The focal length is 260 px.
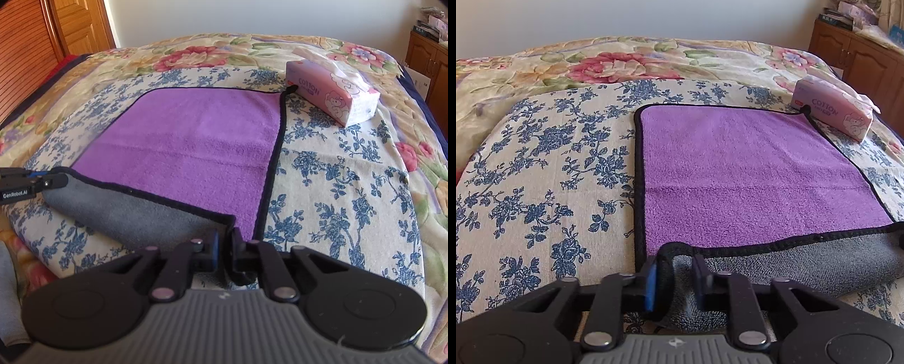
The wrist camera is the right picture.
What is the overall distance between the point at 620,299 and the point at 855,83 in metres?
1.73

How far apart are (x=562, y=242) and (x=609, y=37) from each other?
2.634 ft

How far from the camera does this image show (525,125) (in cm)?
32.4

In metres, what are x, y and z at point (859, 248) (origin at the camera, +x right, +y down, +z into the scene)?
(0.164, 0.057, 0.192)

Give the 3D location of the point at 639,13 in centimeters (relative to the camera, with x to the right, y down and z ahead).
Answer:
(-23.9, -102.6, 133.2)

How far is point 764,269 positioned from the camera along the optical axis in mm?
160

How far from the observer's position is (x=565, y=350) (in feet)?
0.16

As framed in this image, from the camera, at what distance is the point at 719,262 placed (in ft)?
0.54

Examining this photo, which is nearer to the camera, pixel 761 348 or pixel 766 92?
pixel 761 348

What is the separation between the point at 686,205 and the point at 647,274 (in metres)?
0.12

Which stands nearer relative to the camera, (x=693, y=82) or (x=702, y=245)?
(x=702, y=245)

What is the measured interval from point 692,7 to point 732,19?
0.28 metres

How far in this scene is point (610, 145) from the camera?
295 mm

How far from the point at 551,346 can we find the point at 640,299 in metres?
0.04

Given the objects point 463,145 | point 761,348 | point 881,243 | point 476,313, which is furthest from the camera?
point 463,145

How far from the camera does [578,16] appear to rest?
125.6 centimetres

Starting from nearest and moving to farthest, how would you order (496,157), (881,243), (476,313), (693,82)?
1. (476,313)
2. (881,243)
3. (496,157)
4. (693,82)

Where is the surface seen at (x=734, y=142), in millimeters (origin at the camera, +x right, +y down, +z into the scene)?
(68, -50, 318)

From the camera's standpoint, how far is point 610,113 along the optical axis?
0.36m

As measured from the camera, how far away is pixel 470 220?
0.608ft

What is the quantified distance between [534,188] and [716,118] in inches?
10.01

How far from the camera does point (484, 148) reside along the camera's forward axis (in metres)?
0.27

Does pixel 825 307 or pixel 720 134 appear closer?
pixel 825 307
